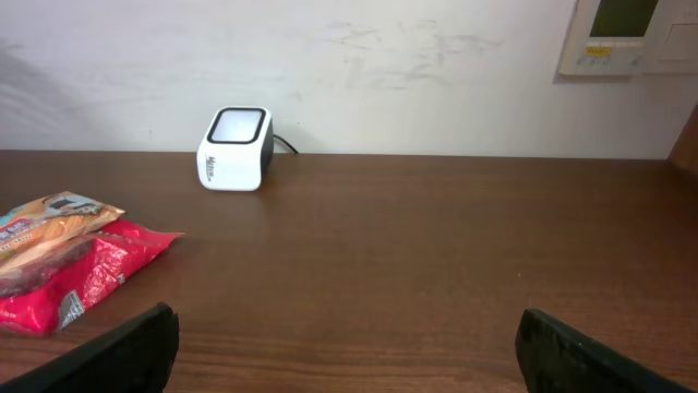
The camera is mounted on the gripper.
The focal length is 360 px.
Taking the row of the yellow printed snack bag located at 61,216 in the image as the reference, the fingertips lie below it.
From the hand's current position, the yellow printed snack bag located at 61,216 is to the left.
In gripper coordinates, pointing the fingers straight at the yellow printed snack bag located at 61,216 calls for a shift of 0.299 m left and 0.101 m down.
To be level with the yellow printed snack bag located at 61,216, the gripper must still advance 0.250 m.
